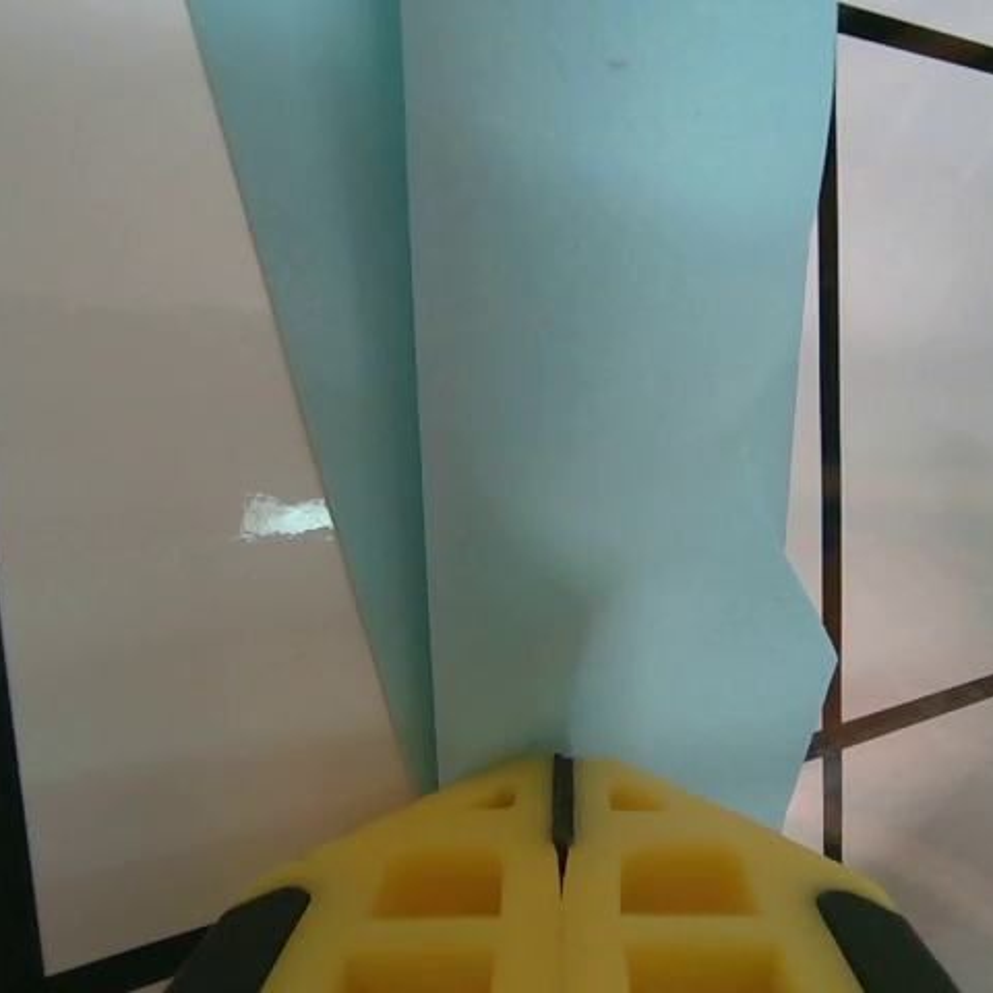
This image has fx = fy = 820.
1. Teleop check — nudging the hand 10 millimetres forward, would it still be short of the light teal-blue paper sheet near (611,160)? Return a boolean.
true
2. Give the lateral move that would center the gripper on the light teal-blue paper sheet near (611,160). Roughly is fine. Say it as you would aloud.
five millimetres to the right
3. wrist view, how much up or down to line the jaws with the light teal-blue paper sheet near (611,160)? Roughly is fine. Say it as you would aloud.
sixty-six millimetres up
